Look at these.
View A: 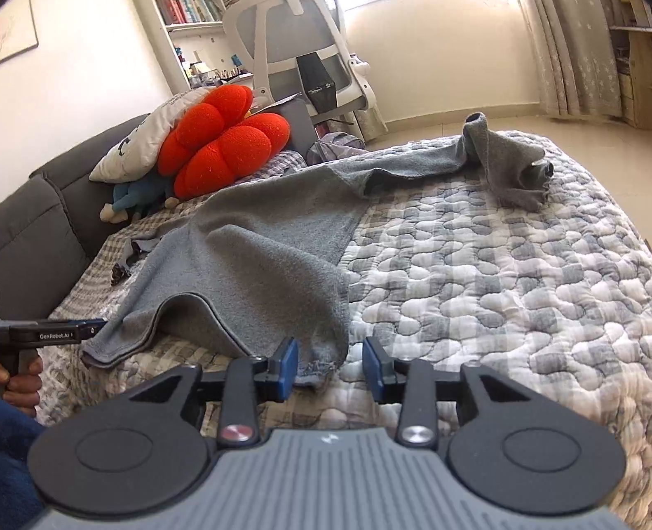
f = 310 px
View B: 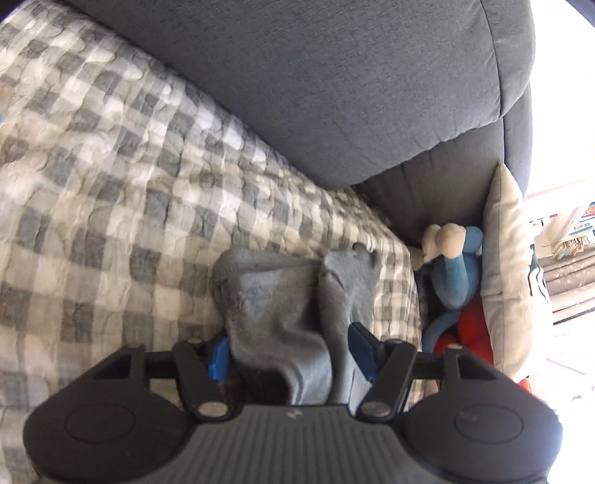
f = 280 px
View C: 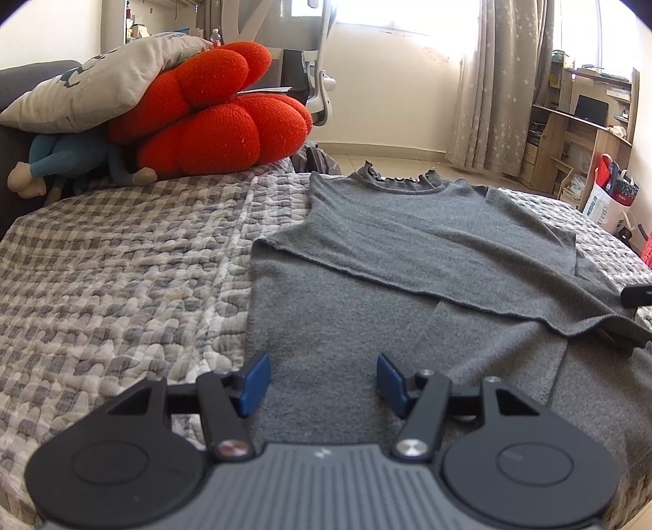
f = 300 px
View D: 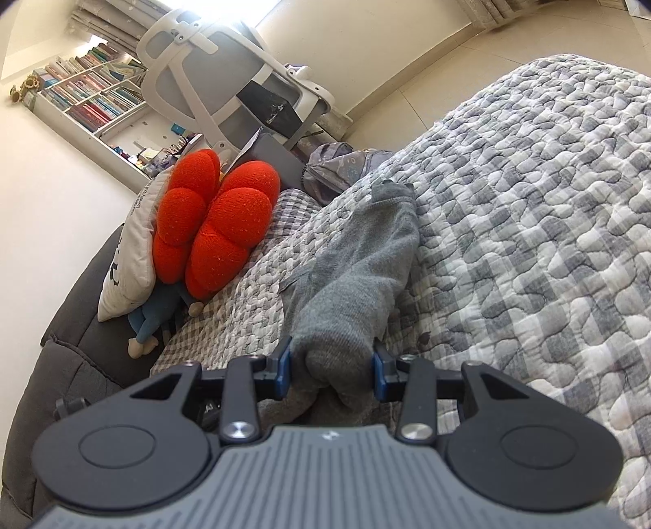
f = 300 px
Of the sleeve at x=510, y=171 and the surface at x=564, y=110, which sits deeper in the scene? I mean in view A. The more distant is the surface at x=564, y=110.
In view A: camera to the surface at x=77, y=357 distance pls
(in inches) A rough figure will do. 12 in from the camera.
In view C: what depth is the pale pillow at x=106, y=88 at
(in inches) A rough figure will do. Its depth is about 12 in.
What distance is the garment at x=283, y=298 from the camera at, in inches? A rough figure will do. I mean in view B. I'd say 6 in.
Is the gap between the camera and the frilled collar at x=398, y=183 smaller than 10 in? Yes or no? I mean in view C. no
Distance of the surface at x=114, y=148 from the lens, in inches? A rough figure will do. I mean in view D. About 49 in.
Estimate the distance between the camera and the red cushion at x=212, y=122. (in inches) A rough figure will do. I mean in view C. Approximately 16 in.
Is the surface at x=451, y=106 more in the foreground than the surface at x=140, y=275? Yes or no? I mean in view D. no
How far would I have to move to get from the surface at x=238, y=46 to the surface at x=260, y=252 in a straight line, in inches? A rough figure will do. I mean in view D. Roughly 32 in.
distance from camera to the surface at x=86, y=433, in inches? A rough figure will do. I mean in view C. The camera is 2 in from the surface at x=86, y=433.
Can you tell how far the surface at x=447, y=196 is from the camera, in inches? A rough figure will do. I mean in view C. Close to 15 in.
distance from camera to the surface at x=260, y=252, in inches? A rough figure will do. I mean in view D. I'd say 25 in.
